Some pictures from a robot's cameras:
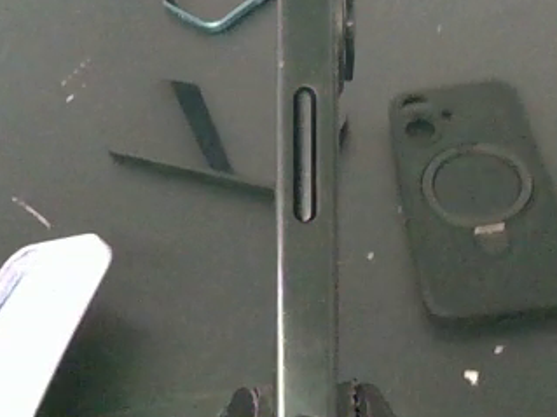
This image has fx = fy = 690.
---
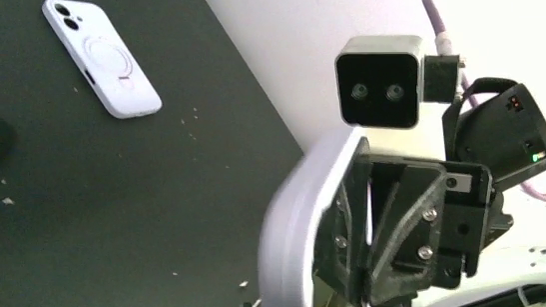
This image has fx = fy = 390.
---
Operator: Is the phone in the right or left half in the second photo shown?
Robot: left
